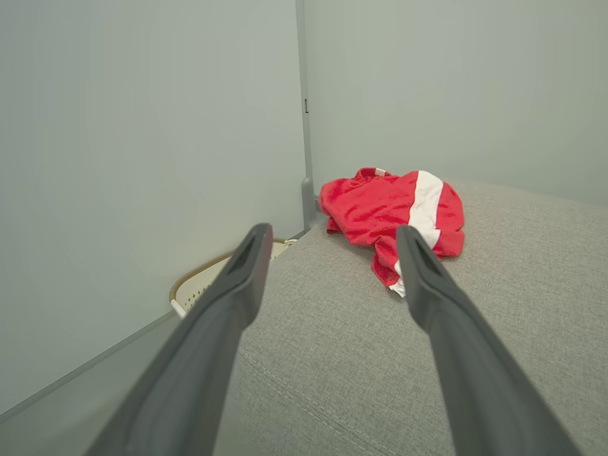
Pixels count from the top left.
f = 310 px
At what distance from the camera does point (259, 266) appear? Answer in cm. Answer in JSON.
=> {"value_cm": 9.0}
Range to point (378, 44)? Answer in cm. Answer in JSON.
=> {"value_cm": 81.3}
Who's farther from the camera here, point (351, 44) or point (314, 88)? Answer in JSON.
=> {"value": "point (314, 88)"}
